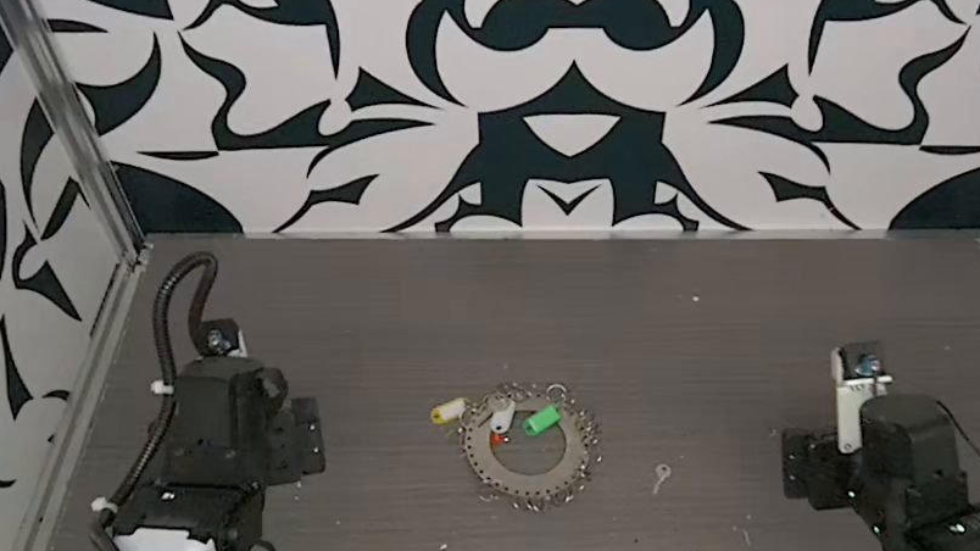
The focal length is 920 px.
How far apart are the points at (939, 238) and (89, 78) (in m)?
1.096
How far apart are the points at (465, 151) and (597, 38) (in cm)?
22.5
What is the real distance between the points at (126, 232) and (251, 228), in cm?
16.2
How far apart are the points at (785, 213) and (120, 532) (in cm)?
94.5
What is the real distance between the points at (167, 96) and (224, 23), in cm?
13.7
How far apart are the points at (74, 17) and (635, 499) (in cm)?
81.0
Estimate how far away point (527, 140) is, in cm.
115.7
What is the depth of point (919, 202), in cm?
124.4
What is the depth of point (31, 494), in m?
1.045
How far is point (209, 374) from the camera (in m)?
0.656
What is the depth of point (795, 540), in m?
0.961
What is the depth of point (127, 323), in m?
1.186
